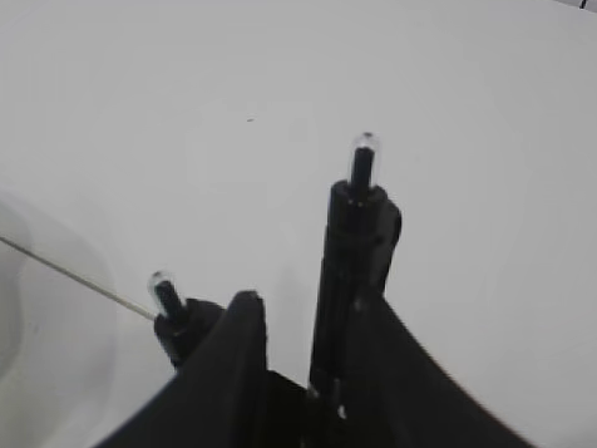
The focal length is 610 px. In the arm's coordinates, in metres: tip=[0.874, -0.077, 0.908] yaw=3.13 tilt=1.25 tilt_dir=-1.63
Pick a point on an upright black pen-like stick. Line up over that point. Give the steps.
Upright black pen-like stick: pixel (355, 229)
Where the gripper would land: (282, 392)
Error right in the image ≈ 0.008 m
Error up in the image ≈ 0.008 m
Image right, in the arm's axes = (cos(yaw), sin(yaw)) = (cos(3.13), sin(3.13)) = (-1.000, 0.012)
Image up, in the arm's axes = (-sin(yaw), cos(yaw)) = (-0.012, -1.000)
Move = error right × image right + error up × image up = 0.008 × (-1.000, 0.012) + 0.008 × (-0.012, -1.000) = (-0.008, -0.008) m
Target = tip + move = (0.874, -0.077) + (-0.008, -0.008) = (0.866, -0.085) m
Length of the move = √((-0.008)² + (-0.008)²) = 0.011 m
Lined up before the move (within 0.02 m)? 0.011 < 0.02, so yes
